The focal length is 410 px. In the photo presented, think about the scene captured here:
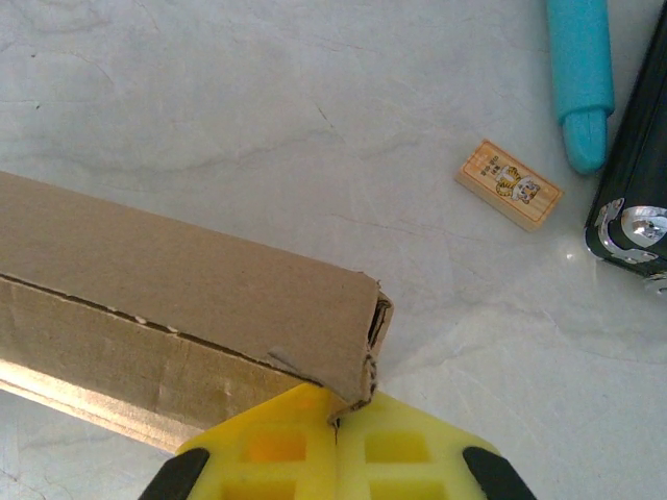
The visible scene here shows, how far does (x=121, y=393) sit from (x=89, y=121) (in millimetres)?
265

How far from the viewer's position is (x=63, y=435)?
0.258m

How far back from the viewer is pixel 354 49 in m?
0.297

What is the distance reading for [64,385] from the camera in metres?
0.112

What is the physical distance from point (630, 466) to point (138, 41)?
0.434m

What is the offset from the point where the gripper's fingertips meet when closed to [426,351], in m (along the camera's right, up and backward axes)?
(0.059, -0.027, -0.159)

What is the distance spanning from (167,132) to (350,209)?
0.476ft

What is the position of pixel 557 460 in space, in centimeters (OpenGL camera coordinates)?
(13.2, -12.1, -23.4)

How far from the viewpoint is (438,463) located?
0.198 ft

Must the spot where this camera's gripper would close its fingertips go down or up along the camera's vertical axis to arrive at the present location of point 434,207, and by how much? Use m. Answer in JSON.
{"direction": "up", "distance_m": 0.064}

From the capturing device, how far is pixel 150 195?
11.25 inches

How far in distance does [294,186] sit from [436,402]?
0.540ft

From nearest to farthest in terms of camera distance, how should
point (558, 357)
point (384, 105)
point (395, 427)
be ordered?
point (395, 427), point (558, 357), point (384, 105)

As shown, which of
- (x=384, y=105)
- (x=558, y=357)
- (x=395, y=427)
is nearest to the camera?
(x=395, y=427)

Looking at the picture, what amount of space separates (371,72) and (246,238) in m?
0.148

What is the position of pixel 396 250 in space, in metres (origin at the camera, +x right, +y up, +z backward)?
(0.044, 0.001, -0.265)

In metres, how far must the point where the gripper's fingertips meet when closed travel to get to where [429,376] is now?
0.172

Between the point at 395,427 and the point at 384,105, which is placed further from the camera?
the point at 384,105

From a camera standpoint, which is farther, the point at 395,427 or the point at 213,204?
the point at 213,204

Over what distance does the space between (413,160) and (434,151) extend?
0.016 m

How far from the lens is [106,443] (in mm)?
255

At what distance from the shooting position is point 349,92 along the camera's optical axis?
290 mm

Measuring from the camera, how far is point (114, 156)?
294 millimetres

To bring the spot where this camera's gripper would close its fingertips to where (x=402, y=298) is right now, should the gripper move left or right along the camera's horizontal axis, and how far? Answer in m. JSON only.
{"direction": "right", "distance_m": 0.045}

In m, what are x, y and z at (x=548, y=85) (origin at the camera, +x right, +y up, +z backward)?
(0.152, 0.114, -0.280)

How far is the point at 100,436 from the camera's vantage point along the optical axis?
256mm

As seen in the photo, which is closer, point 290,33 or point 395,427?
point 395,427
